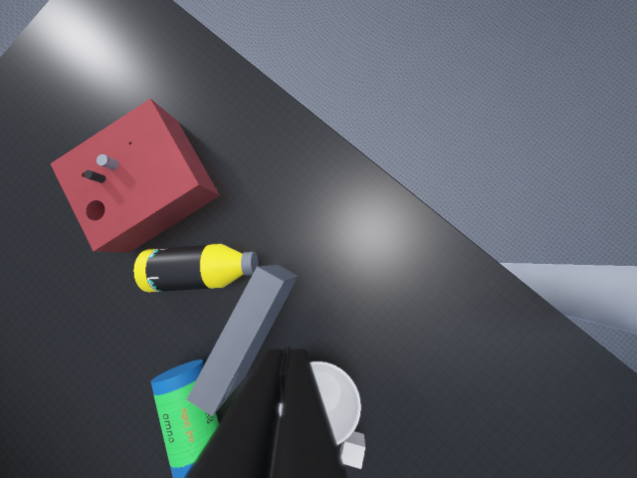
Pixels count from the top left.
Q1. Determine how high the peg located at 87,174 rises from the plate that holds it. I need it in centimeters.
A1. 1.9 cm

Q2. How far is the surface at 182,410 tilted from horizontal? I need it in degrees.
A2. 26 degrees

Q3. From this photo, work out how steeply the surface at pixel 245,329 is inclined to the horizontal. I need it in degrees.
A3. 0 degrees

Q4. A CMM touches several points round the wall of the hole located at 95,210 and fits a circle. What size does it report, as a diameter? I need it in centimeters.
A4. 2.7 cm

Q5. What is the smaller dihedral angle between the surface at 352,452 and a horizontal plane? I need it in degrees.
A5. 0 degrees

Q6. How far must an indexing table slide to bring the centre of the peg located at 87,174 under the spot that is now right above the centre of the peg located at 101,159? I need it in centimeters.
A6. 2.4 cm

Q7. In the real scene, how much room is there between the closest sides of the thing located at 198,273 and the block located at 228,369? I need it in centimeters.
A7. 1.4 cm

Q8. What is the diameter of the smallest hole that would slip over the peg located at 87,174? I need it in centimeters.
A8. 1.1 cm

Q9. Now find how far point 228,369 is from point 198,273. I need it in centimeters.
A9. 11.8 cm

